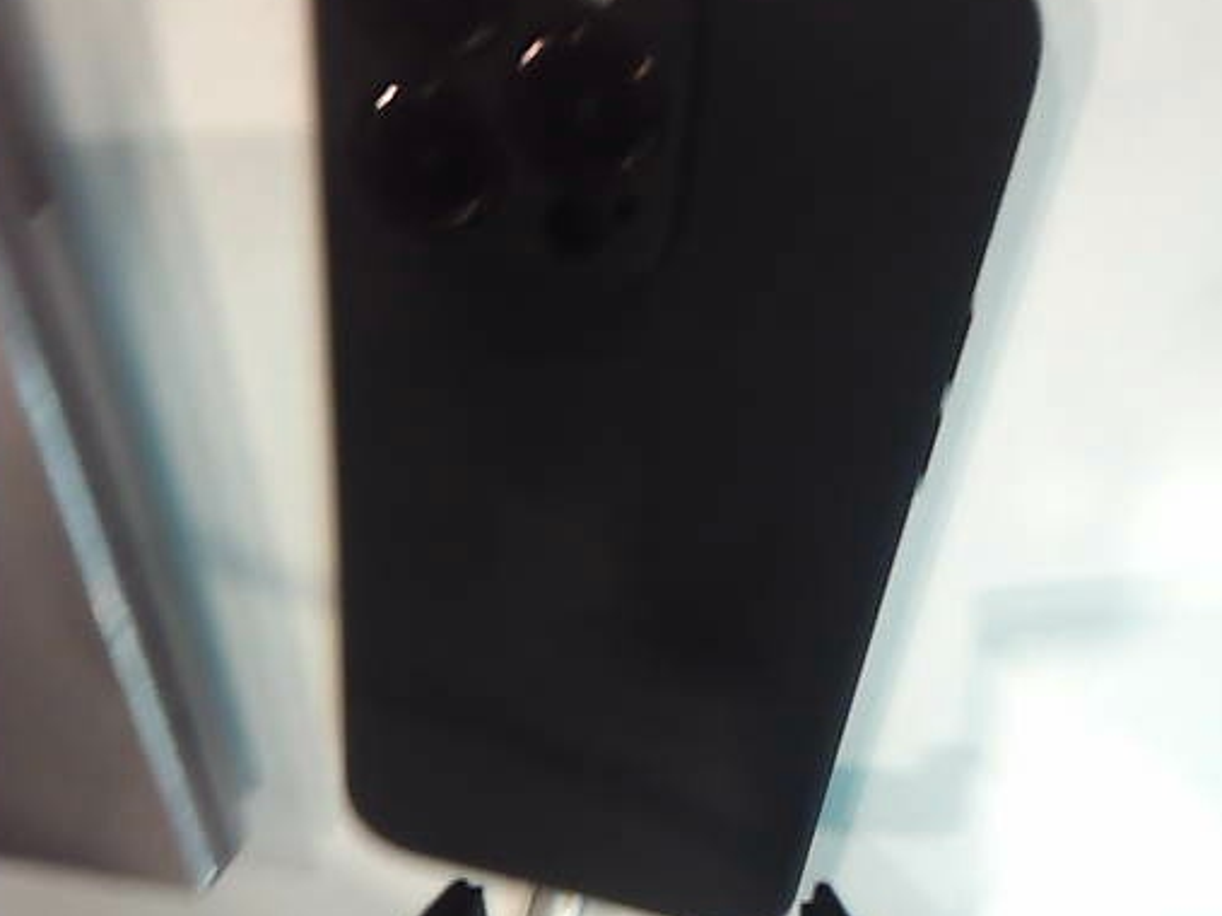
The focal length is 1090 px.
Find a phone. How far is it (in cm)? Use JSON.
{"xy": [666, 179], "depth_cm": 12.6}
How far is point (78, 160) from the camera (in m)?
0.146
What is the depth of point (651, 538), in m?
0.152
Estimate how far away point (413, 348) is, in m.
0.144
